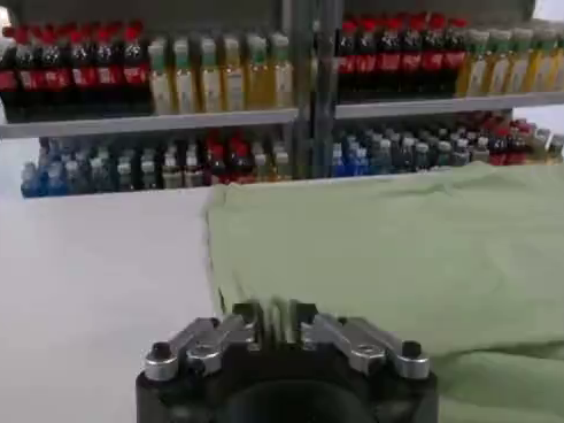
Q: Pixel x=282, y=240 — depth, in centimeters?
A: Its depth is about 37.6 cm.
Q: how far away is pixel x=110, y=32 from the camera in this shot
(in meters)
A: I'd estimate 1.054 m.
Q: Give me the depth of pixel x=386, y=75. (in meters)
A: I'd say 1.207 m.
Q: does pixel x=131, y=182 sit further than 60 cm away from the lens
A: yes
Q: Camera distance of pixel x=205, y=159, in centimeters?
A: Roughly 123.9 cm from the viewpoint.
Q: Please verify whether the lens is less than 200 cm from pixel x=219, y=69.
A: yes
